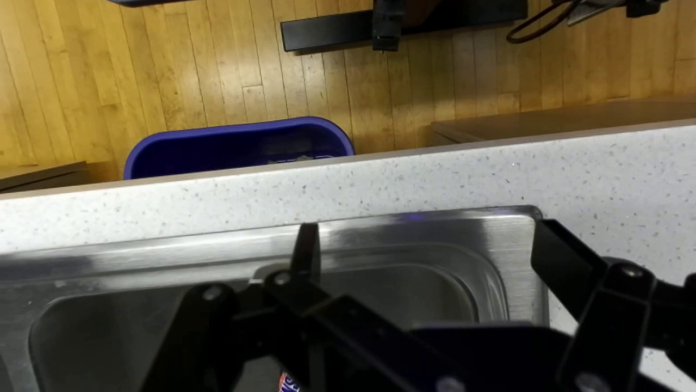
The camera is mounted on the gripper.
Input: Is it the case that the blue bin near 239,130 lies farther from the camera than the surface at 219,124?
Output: no
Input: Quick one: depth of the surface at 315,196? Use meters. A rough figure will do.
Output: 0.28 meters
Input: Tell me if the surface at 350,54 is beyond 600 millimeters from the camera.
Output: yes
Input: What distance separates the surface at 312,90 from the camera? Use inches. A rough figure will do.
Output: 43 inches
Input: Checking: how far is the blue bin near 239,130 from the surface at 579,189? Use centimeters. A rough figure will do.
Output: 50 centimeters
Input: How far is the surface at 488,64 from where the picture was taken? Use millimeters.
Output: 1074 millimeters
